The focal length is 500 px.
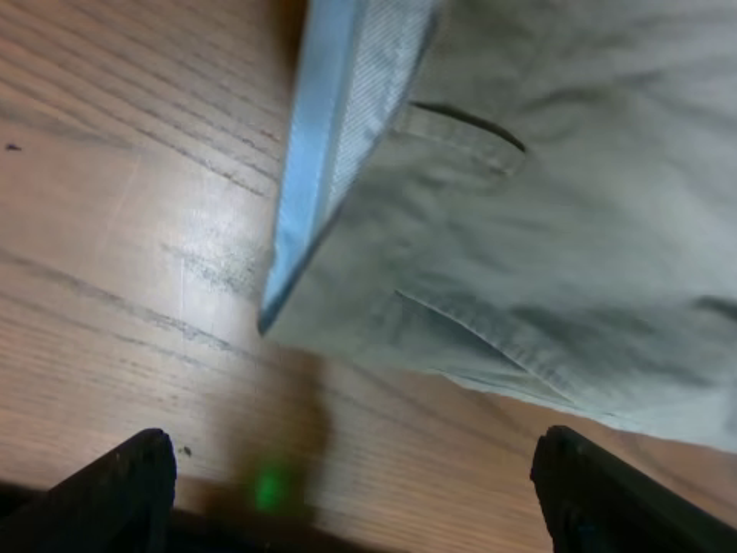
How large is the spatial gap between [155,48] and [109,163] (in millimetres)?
47

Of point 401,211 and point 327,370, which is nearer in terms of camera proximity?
point 401,211

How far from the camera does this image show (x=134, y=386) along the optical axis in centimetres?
23.6

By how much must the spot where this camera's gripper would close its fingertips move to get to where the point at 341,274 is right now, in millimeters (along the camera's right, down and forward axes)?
(-9, -35, 124)

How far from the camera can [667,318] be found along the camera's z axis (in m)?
0.249

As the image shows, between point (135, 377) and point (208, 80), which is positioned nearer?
point (208, 80)

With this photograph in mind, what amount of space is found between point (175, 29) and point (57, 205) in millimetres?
83

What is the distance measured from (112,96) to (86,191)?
0.128 feet

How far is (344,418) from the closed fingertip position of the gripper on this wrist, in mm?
169

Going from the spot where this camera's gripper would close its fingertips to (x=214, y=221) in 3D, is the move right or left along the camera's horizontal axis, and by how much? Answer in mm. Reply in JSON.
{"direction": "left", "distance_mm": 60}

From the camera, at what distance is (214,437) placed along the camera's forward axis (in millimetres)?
256

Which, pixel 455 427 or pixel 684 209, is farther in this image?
pixel 455 427

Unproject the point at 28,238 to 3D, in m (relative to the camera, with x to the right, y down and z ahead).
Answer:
(-0.137, -0.015, 0.197)

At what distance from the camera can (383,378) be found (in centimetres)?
24.9

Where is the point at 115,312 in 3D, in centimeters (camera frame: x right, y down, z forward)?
(-11.1, 1.6, 21.6)

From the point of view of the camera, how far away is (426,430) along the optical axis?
0.269m

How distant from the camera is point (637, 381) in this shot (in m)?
0.263

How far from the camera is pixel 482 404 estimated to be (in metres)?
0.264

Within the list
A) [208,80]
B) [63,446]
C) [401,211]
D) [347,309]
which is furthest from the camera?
[63,446]

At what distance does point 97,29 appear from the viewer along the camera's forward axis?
6.51 inches

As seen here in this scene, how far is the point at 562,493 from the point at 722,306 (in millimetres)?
218

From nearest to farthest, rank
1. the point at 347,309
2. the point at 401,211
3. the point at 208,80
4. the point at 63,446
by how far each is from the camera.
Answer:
1. the point at 208,80
2. the point at 401,211
3. the point at 347,309
4. the point at 63,446

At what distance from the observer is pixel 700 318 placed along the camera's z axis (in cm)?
25.1

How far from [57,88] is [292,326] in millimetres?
130

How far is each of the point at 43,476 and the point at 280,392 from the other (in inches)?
5.43

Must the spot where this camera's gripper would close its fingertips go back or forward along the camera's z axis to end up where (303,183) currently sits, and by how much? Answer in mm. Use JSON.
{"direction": "forward", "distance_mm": 96}

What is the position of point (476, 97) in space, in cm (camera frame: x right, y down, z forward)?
(4.1, -6.8, 18.9)
